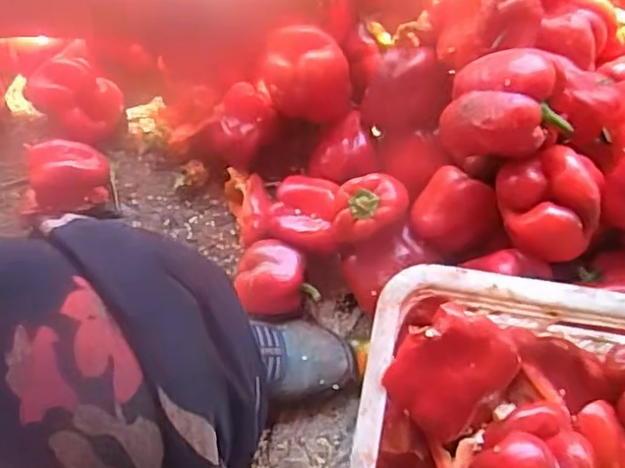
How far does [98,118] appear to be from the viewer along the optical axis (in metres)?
0.769

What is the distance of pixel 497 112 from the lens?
539 millimetres

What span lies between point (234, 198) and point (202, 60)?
0.184m

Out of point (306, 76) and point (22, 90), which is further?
point (22, 90)

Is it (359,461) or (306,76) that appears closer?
(359,461)

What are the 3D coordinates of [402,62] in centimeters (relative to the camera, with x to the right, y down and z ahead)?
(9.6, -18.3, 66.9)

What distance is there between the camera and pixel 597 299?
16.66 inches

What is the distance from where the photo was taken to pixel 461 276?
43.3 centimetres

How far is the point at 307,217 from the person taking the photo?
681 mm

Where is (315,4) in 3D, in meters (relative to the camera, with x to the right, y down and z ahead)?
(0.004, -0.274, 0.752)

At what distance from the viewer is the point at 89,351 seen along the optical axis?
238 millimetres

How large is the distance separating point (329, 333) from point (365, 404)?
0.914 feet

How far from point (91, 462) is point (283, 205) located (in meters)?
0.474

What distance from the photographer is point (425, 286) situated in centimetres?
43.5

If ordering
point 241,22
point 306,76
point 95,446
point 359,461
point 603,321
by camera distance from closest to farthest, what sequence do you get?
point 95,446, point 359,461, point 603,321, point 306,76, point 241,22

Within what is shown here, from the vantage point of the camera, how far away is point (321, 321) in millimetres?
691

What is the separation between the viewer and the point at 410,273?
0.434 meters

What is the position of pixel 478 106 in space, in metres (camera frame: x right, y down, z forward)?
(0.144, -0.111, 0.546)

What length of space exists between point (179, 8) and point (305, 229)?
0.319 m

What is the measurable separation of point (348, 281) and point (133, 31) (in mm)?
404

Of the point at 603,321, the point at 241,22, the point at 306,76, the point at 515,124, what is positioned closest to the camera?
the point at 603,321

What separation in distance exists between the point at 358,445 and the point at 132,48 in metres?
0.584

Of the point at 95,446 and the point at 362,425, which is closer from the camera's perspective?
the point at 95,446
